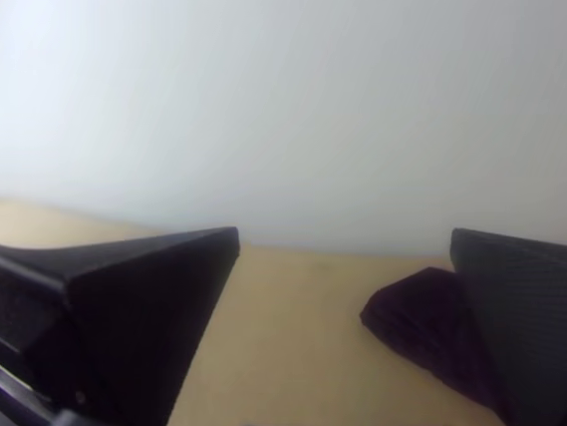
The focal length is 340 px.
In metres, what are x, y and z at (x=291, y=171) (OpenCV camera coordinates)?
(0.015, -0.080, 0.658)

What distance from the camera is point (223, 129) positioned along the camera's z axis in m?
0.654

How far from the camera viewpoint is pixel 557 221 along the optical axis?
0.589 m

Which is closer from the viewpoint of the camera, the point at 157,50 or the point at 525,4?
the point at 525,4

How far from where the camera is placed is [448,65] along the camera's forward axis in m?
0.512

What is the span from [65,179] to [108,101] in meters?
0.297

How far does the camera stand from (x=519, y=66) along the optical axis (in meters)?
0.479

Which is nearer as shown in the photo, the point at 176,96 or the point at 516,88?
the point at 516,88

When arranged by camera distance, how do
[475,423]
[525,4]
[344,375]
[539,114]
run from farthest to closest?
[539,114]
[525,4]
[344,375]
[475,423]

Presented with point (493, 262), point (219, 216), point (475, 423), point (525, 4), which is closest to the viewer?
point (493, 262)

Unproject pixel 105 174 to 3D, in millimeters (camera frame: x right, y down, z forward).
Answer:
(-452, -76, 776)

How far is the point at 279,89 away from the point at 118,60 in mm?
391

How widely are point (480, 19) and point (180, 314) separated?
2.114 ft

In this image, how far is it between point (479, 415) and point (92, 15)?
100.1cm

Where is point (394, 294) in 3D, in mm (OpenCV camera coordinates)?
(136, 108, 415)

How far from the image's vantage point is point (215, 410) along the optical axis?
0.309m

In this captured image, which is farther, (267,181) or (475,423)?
(267,181)

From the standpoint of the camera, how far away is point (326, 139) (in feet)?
2.025

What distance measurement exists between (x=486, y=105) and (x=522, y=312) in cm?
60.2

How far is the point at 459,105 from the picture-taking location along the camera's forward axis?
538 mm

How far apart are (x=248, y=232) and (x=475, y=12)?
63.2 cm

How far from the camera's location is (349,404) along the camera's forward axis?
31.3 centimetres

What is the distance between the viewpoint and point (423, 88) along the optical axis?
0.540 meters
